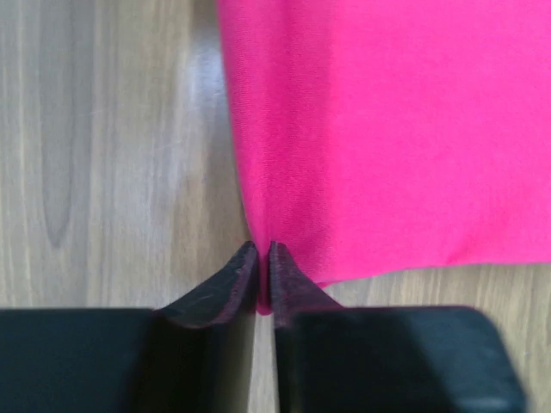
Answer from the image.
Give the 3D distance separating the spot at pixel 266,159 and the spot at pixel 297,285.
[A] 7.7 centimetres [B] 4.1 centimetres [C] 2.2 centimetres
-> [A]
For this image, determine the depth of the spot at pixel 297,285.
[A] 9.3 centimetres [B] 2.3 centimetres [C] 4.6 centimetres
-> [A]
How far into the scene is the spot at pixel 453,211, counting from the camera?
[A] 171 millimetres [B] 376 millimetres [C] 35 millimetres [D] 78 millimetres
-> [A]
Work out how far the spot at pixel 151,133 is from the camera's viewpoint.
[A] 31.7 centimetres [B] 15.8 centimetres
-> [B]
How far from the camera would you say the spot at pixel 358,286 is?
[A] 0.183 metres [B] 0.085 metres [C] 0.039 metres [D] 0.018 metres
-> [A]
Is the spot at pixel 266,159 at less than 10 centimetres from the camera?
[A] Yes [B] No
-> [B]
